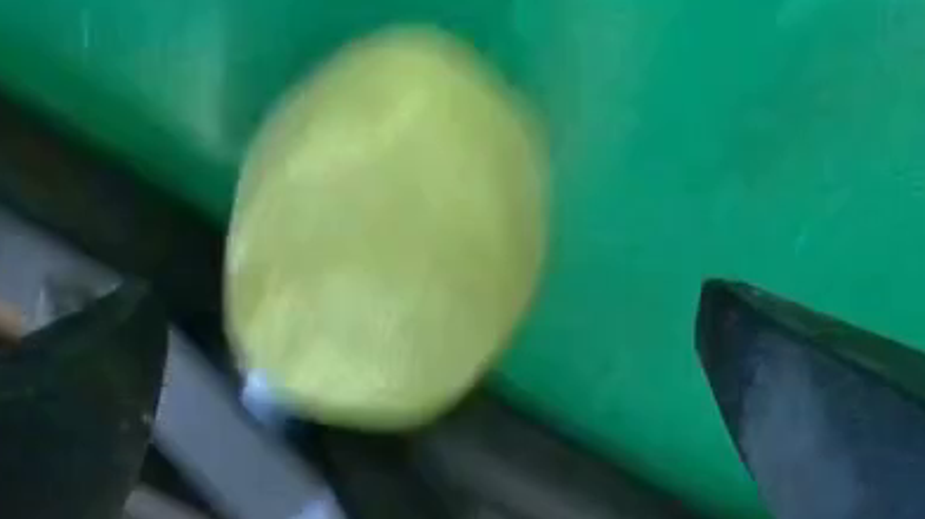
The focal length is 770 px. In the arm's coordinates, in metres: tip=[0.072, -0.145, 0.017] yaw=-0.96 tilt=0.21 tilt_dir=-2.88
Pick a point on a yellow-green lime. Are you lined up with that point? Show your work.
Yellow-green lime: pixel (385, 227)
Spot straight below the gripper: (438, 310)
Gap right in the picture ≈ -0.008 m
Gap up in the picture ≈ 0.017 m
Picture right, in the arm's axes = (cos(yaw), sin(yaw)) = (cos(-0.96), sin(-0.96)) = (0.574, -0.819)
Picture up, in the arm's axes = (-sin(yaw), cos(yaw)) = (0.819, 0.574)
Move = gap right × picture right + gap up × picture up = -0.008 × (0.574, -0.819) + 0.017 × (0.819, 0.574) = (0.009, 0.016) m
New position = tip + move = (0.072, -0.145) + (0.009, 0.016) = (0.081, -0.129) m
Length of the move = √(0.009² + 0.016²) = 0.018 m
Lined up (within 0.02 m)? 0.018 < 0.02, so yes
